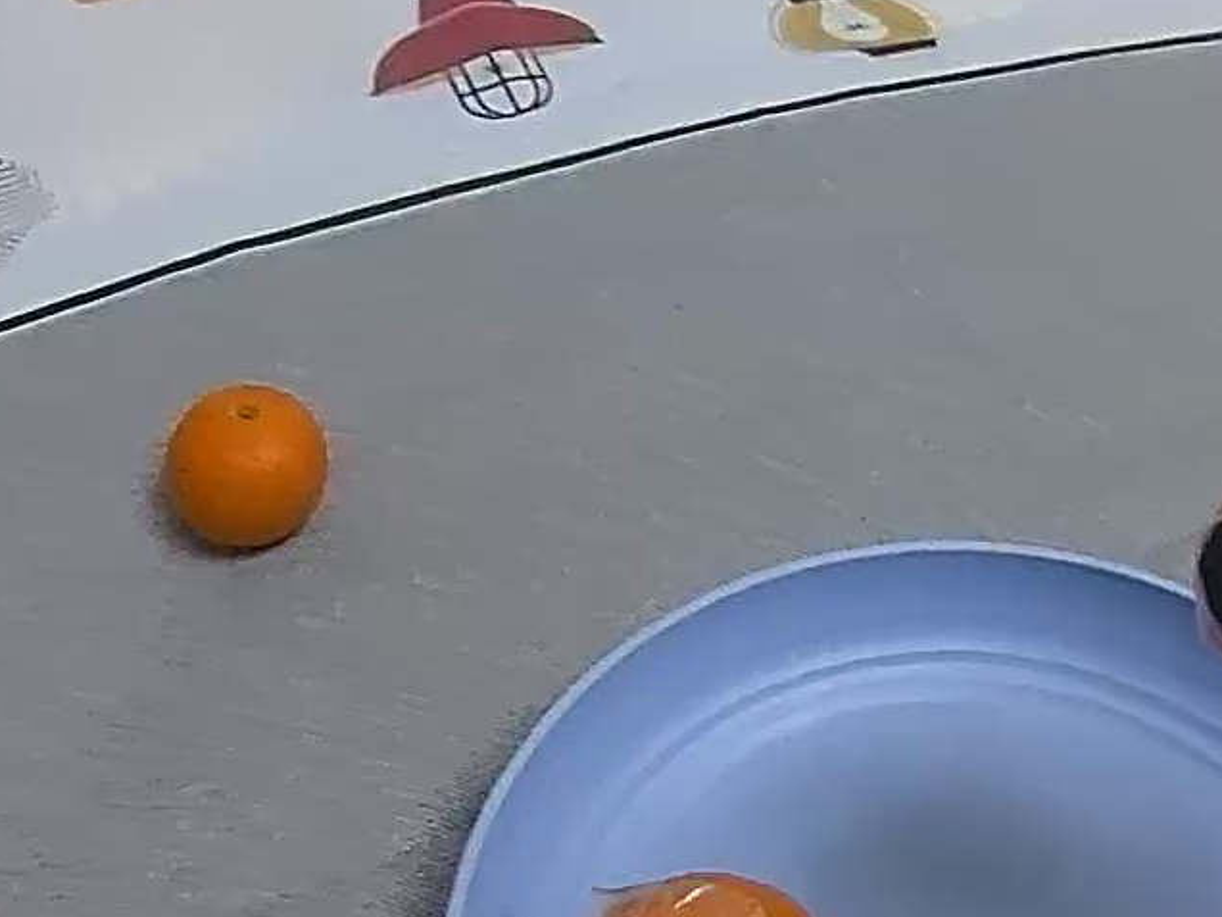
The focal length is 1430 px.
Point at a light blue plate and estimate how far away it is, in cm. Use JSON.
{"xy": [1036, 796], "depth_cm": 28.2}
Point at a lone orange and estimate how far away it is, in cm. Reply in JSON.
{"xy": [248, 464], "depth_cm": 31.2}
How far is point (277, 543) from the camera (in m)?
0.324
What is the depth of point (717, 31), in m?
0.482
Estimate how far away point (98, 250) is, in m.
0.392
